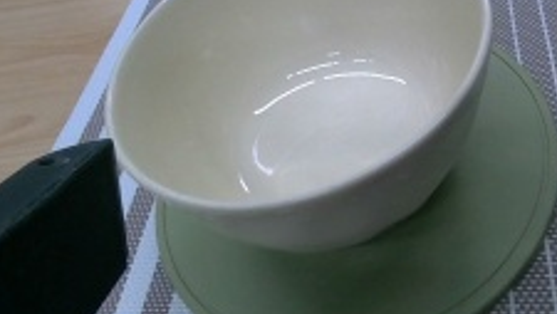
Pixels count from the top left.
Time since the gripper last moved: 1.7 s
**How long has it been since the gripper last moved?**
It has been 1.7 seconds since the gripper last moved.

**Of the surface at (95, 63) and the surface at (276, 33), which sits deeper in the scene? Use a full sentence.**
Looking at the surface at (95, 63) and the surface at (276, 33), the one further back is the surface at (95, 63).

**If I'm looking through this camera, how far away is the surface at (107, 268)? A rough figure will do. Use a full sentence.**
The camera sees the surface at (107, 268) at a depth of 90mm.

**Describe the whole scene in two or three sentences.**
An empty cream bowl sits on a round, flat green piece, which rests on a striped, woven-looking mat. A light wood-look surface shows in the upper left corner. A dark gripper part comes into view at the lower left.

**the depth at the cream bowl at (303, 80)? A rough figure will do. Tell me briefly.**
The cream bowl at (303, 80) is at a depth of 223mm.

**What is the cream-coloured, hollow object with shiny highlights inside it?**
A bowl

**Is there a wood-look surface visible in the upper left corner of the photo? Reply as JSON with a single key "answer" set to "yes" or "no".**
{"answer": "yes"}

